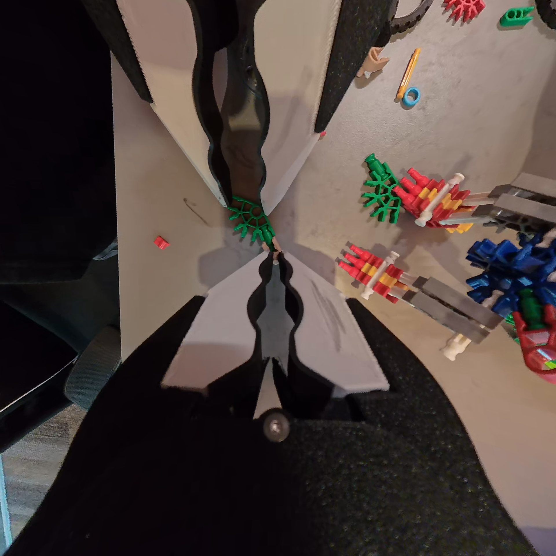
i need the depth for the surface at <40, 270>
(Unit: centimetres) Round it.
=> I'd say 18 cm.
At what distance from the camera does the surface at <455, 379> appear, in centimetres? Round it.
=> I'd estimate 17 cm.
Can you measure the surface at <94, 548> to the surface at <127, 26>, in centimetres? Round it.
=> Best guess: 13 cm.
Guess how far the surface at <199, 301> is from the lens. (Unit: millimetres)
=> It's about 93 mm away.
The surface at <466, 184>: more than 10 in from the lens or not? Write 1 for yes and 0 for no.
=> 0
